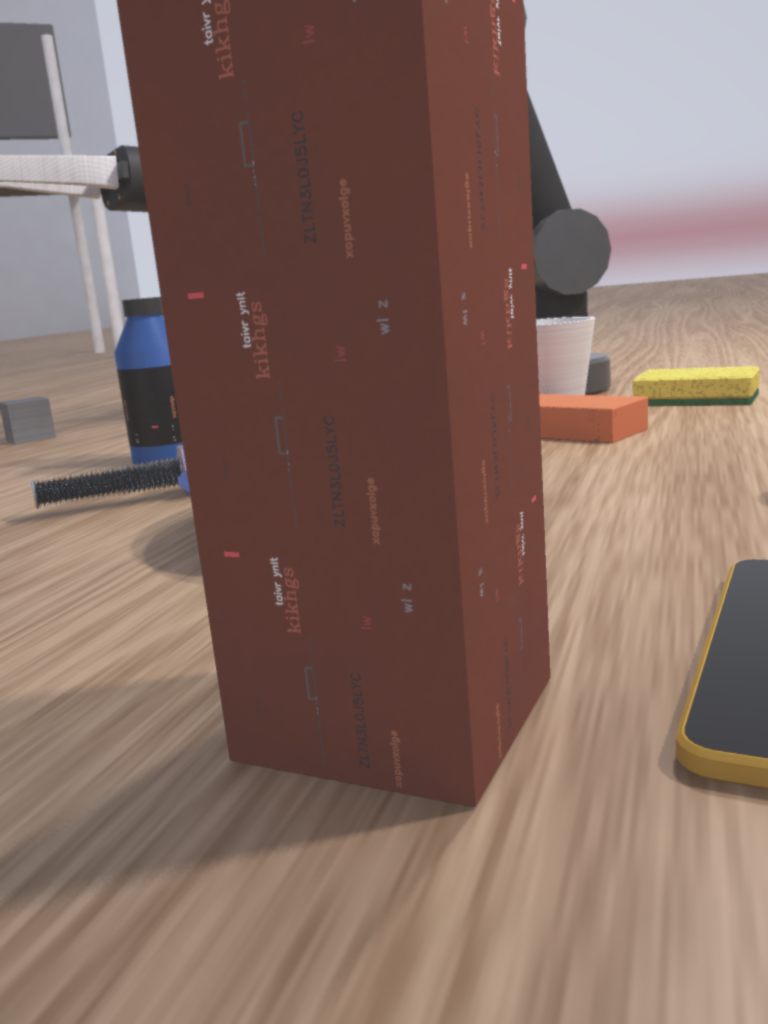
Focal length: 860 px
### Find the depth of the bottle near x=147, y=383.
About 26.1 inches.

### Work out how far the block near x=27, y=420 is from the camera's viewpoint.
The camera is 33.8 inches from the block near x=27, y=420.

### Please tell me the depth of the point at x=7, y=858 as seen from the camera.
Roughly 8.0 inches.

